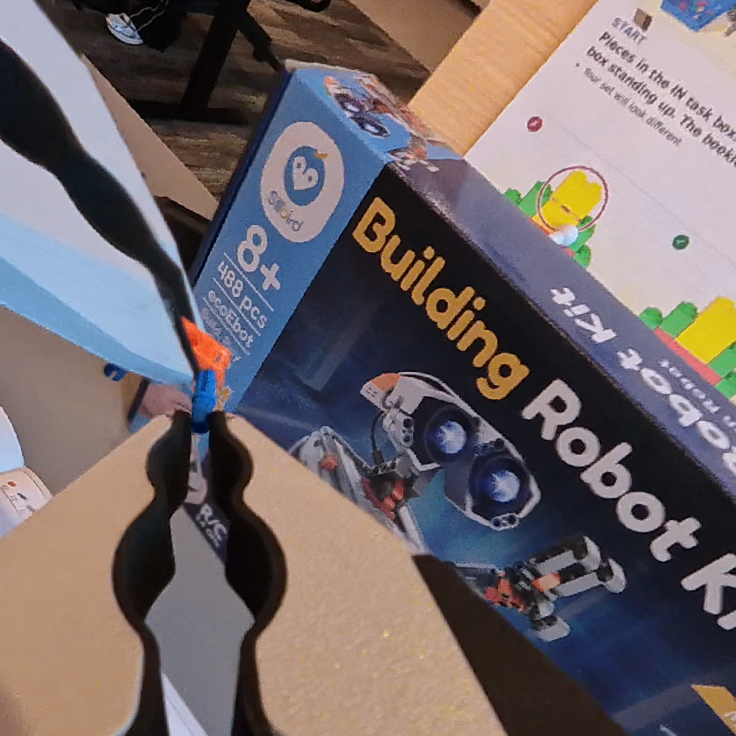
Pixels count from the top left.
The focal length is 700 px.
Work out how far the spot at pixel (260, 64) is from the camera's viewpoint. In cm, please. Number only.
341.1

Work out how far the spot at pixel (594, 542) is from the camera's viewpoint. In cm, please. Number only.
25.8

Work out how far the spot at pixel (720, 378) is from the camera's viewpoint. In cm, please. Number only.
36.6

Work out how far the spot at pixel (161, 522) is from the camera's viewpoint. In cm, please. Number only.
9.7

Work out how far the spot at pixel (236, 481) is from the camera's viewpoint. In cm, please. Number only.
11.4

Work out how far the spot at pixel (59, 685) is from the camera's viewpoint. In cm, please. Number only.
6.6

